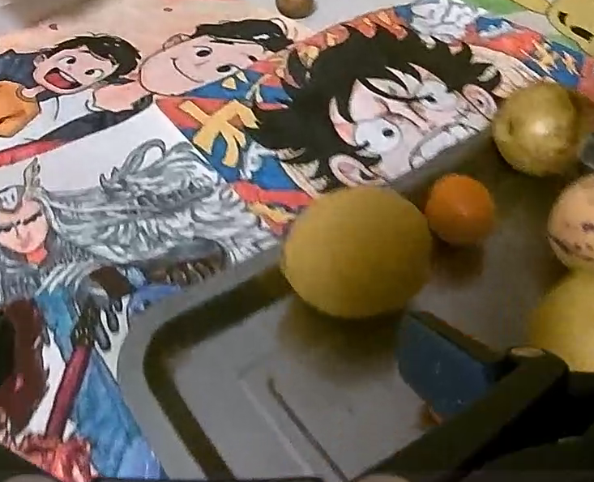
what is distance of the point at (391,306) to the camera
Report lengths in millimeters. Return JSON.
Answer: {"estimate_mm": 251}
what depth is the point at (309,100) at
Report lengths in millimeters. Return JSON.
Answer: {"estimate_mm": 374}
how far behind the point at (326,446), depth-wise, is the point at (244,275)? Report lengths in millimeters. Return JSON.
Answer: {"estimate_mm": 42}
Work out how far the point at (309,100) is from the point at (452,309). Report lengths in millimeters. Return JSON.
Answer: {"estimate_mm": 171}
